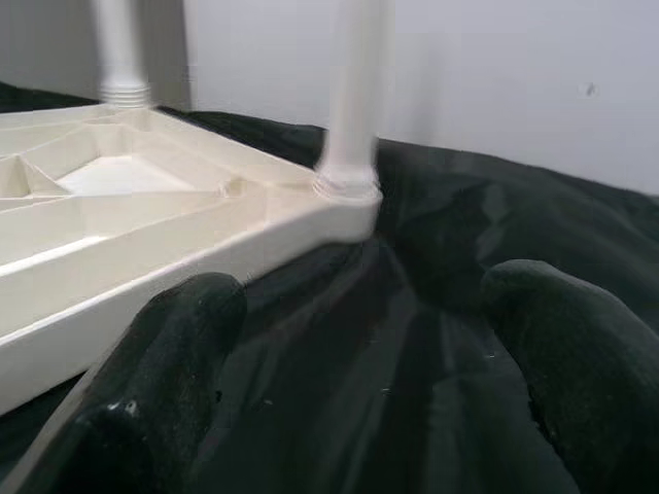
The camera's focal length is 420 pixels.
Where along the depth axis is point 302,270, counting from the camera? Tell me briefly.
Point 302,270 lies at roughly 26.4 centimetres from the camera.
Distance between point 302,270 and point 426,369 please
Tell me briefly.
A straight line from point 302,270 to point 426,369 would be 10.0 centimetres long.
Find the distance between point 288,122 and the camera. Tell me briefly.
The range from the camera to point 288,122 is 54.6 centimetres.
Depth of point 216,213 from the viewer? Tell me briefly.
Point 216,213 lies at roughly 24.8 centimetres from the camera.
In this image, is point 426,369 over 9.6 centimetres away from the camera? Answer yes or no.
Yes.
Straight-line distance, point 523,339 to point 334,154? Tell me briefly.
The Euclidean distance from point 523,339 to point 334,154 measures 20.0 centimetres.
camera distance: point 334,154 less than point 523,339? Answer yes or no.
No.
